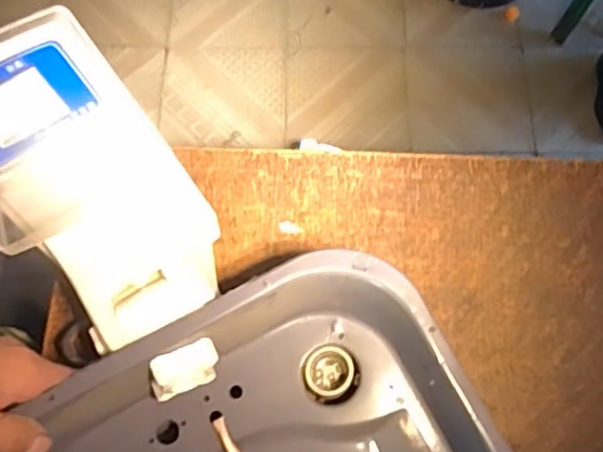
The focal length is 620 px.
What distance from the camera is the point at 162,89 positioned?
1457mm

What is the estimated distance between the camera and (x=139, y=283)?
1.503 ft

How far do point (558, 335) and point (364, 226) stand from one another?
0.191m

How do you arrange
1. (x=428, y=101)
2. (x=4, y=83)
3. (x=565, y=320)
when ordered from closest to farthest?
1. (x=4, y=83)
2. (x=565, y=320)
3. (x=428, y=101)

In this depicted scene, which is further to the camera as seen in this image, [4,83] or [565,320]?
[565,320]

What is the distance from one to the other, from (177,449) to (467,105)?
1.139 meters

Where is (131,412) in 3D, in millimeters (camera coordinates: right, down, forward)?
(-120, 132, 456)

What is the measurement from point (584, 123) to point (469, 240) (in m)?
1.038

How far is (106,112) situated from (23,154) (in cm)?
6.1

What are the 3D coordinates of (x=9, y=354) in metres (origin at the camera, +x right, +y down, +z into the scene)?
(-0.174, 0.077, 0.390)

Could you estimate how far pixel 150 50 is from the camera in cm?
147.9

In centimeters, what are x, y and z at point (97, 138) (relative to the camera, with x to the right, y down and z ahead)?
(-14.1, -6.1, 44.4)

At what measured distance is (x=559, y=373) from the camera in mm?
511

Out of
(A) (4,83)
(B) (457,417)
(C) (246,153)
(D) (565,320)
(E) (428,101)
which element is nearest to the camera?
(A) (4,83)

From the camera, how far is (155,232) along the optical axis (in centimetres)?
46.9

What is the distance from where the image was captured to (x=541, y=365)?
514mm

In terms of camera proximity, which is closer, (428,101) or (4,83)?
(4,83)

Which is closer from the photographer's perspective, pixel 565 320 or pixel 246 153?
pixel 565 320

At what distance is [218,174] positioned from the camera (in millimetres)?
580

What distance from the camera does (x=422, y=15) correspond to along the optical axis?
150.3cm

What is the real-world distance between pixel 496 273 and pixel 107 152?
0.333m

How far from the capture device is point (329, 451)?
44.4 centimetres

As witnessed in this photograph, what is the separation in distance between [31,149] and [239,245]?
190 millimetres
